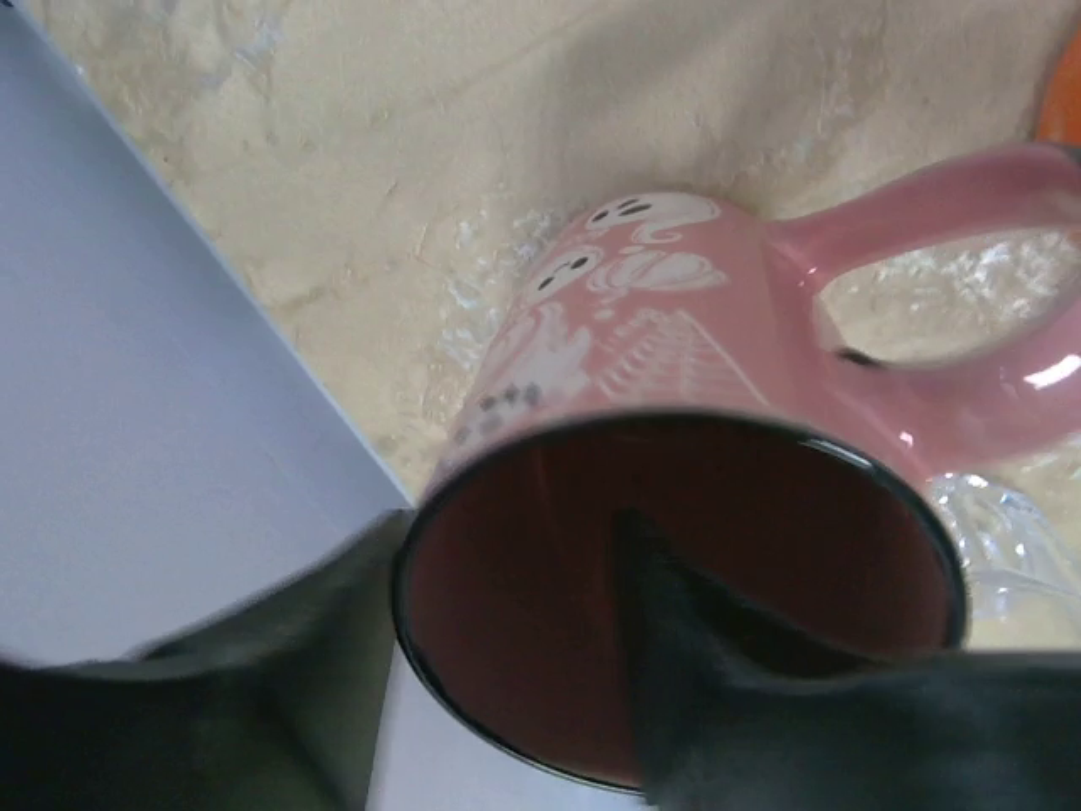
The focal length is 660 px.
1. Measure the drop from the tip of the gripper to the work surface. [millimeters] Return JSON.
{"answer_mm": 84}
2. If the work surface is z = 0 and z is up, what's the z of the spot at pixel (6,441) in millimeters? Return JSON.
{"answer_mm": 76}
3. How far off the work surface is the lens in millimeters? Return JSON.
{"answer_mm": 191}
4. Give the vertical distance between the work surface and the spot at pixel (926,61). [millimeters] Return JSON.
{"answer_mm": 0}
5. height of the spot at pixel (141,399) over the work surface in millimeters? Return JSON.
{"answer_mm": 35}
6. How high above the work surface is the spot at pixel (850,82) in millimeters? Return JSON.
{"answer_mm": 0}
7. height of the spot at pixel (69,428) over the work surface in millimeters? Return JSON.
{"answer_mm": 60}
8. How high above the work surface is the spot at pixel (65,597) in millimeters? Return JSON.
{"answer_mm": 96}
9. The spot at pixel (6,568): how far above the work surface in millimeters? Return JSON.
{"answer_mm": 100}
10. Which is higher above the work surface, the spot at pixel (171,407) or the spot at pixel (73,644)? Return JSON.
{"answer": "spot at pixel (73,644)"}
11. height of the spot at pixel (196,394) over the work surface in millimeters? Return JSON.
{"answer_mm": 18}
